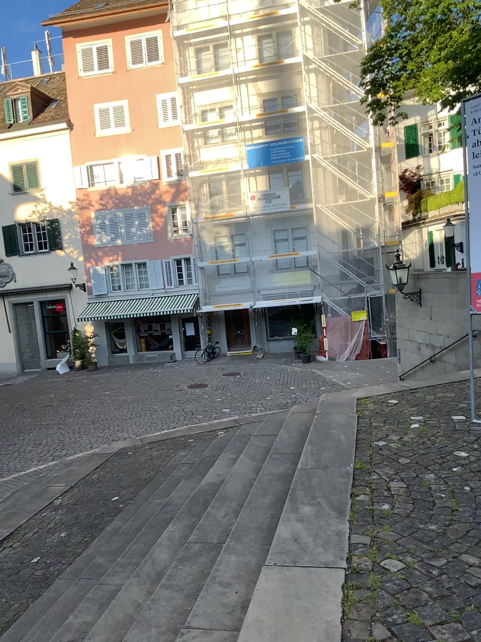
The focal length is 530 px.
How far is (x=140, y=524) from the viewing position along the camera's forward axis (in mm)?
4520

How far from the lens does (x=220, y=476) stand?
4.59 meters

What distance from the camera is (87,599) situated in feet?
11.2

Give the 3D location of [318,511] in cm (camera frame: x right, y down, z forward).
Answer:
(43, 108, 292)

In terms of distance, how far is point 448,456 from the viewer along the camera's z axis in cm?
362

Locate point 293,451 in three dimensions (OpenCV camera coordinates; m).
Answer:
(0.43, 1.11, 4.31)

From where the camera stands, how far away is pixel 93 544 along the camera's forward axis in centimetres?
473

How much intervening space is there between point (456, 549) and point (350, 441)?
5.59 feet

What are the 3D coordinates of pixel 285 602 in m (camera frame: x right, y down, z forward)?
(0.18, 1.13, 2.10)

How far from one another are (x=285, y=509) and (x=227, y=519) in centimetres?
60

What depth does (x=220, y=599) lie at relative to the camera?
241cm

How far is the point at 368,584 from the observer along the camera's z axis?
2.22m

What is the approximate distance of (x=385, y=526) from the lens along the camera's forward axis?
271 cm

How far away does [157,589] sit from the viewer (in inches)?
116
